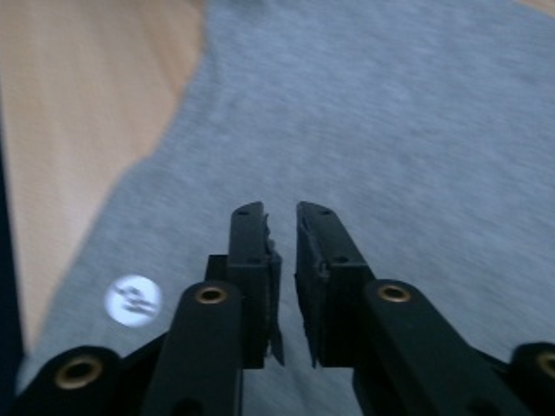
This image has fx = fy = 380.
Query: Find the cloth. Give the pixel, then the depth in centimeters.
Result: (420,130), 17.4 cm
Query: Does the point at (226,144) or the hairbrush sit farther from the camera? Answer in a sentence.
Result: I don't see the hairbrush anywhere in the frame.
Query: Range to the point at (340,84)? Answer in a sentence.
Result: It's about 18.9 cm away.
